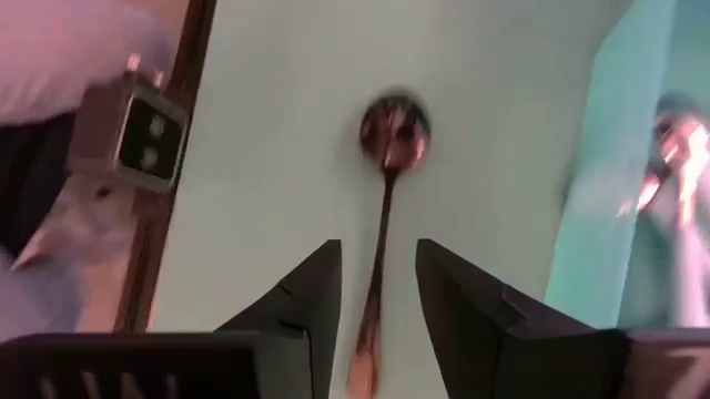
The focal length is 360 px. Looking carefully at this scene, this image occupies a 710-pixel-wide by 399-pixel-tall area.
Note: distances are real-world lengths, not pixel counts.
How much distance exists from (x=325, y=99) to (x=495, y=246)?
0.124 m

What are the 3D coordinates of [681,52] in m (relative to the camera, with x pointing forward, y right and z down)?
(0.198, 0.181, -0.080)

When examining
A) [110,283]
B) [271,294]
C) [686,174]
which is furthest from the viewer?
[110,283]

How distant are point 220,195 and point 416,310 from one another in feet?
0.410

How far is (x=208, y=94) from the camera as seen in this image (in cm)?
21.5

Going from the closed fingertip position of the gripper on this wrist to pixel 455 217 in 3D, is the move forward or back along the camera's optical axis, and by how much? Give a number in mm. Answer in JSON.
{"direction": "forward", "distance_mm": 85}

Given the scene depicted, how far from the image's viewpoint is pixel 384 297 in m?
0.190

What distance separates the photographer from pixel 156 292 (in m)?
0.200

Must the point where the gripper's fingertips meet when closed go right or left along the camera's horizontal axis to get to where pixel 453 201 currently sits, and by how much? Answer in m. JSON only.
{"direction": "right", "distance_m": 0.044}

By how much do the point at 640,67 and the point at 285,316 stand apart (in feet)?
0.773

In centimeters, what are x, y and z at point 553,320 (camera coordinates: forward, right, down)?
(6.0, 3.4, 2.0)

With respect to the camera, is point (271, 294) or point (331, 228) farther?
point (331, 228)

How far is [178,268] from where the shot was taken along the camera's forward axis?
20.1 centimetres

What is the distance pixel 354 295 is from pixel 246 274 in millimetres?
60

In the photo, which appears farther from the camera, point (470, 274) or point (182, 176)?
point (182, 176)

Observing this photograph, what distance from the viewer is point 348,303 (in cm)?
19.1

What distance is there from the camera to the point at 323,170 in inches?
8.01

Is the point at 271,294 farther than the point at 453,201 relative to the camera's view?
No

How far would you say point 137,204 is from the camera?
20.5 cm

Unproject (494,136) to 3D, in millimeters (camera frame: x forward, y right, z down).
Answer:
(199, 78, -34)

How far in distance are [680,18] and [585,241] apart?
0.138 metres

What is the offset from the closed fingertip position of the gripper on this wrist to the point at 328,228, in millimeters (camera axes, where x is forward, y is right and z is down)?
(89, -23, -2)

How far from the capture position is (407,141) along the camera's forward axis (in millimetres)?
195

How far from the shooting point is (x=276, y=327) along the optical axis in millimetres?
60

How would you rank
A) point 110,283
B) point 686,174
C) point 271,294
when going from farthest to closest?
point 110,283 > point 686,174 > point 271,294

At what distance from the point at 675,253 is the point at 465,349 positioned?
17.8 centimetres

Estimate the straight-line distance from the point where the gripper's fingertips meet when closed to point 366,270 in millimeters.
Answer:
86
